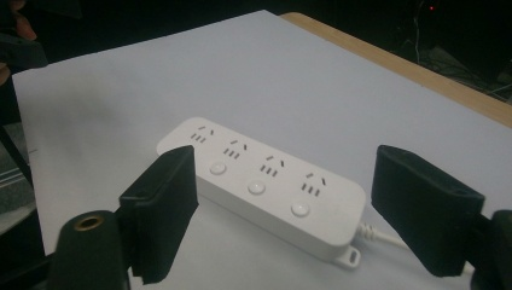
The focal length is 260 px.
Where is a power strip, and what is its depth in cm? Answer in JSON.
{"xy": [300, 201], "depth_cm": 22.4}
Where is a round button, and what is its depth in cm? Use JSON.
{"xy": [256, 185], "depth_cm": 23.4}
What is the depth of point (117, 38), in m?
0.510
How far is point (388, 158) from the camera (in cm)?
9.1
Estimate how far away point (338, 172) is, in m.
0.288
